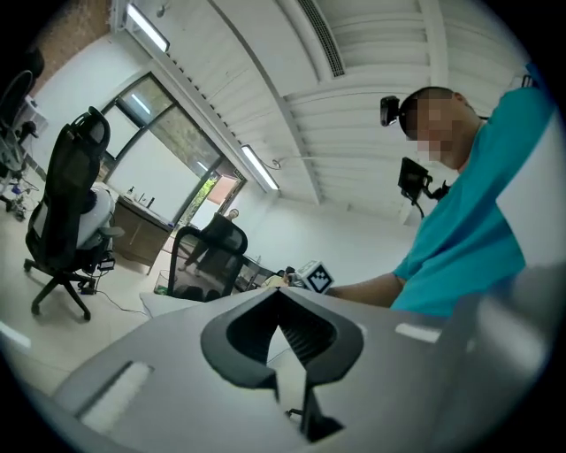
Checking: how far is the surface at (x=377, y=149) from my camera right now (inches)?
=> Roughly 56.0 in from the viewpoint.
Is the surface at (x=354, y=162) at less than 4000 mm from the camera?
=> yes
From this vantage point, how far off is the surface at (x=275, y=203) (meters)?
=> Approximately 3.779 m.
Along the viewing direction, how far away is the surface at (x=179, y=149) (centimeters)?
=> Close to 214.3 cm.
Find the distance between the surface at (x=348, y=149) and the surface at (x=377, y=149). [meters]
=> About 0.398 m, straight-line.
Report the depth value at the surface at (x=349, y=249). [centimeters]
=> Depth: 232.3 cm.
